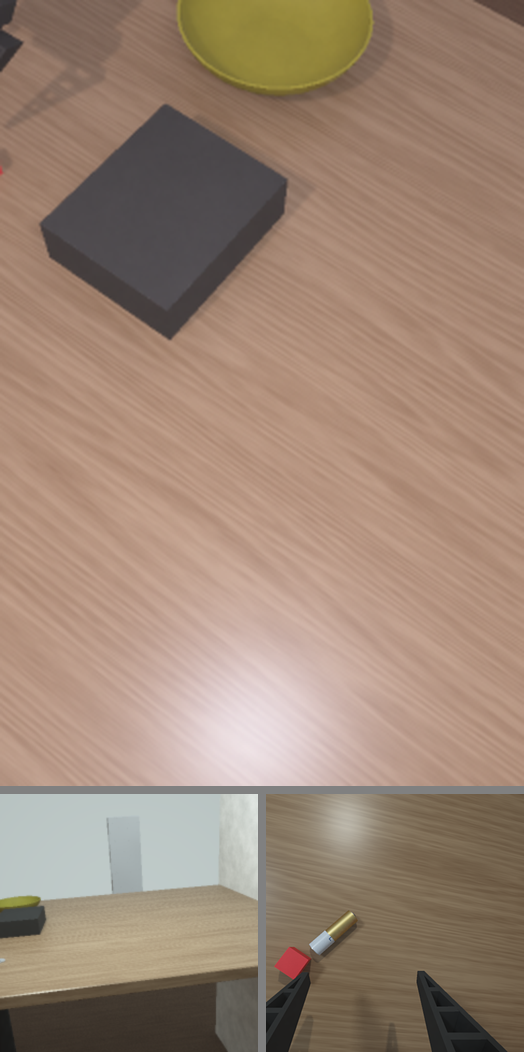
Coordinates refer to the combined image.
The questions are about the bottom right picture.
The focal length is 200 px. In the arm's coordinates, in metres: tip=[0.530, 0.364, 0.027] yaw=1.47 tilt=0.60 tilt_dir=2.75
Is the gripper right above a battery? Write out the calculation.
Battery: pixel (333, 932)
Spot straight below the gripper: (354, 967)
Gap right in the picture ≈ -0.021 m
Gap up in the picture ≈ 0.034 m
Picture right, in the arm's axes = (cos(yaw), sin(yaw)) = (cos(1.47), sin(1.47)) = (0.101, 0.995)
Picture up, in the arm's axes = (-sin(yaw), cos(yaw)) = (-0.995, 0.101)
Move = gap right · picture right + gap up · picture up = -0.021 · (0.101, 0.995) + 0.034 · (-0.995, 0.101) = (-0.036, -0.017) m
New position = tip + move = (0.530, 0.364) + (-0.036, -0.017) = (0.494, 0.347) m
Length of the move = √((-0.036)² + (-0.017)²) = 0.040 m
Lined up (within 0.02 m)? 0.040 ≥ 0.02, so no
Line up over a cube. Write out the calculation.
Cube: pixel (293, 962)
Spot straight below the gripper: (354, 967)
Gap right in the picture ≈ -0.055 m
Gap up in the picture ≈ 0.008 m
Picture right, in the arm's axes = (cos(yaw), sin(yaw)) = (cos(1.47), sin(1.47)) = (0.101, 0.995)
Picture up, in the arm's axes = (-sin(yaw), cos(yaw)) = (-0.995, 0.101)
Move = gap right · picture right + gap up · picture up = -0.055 · (0.101, 0.995) + 0.008 · (-0.995, 0.101) = (-0.014, -0.054) m
New position = tip + move = (0.530, 0.364) + (-0.014, -0.054) = (0.516, 0.310) m
Length of the move = √((-0.014)² + (-0.054)²) = 0.056 m
Lined up to begin with (within 0.02 m)? 0.056 ≥ 0.02, so no
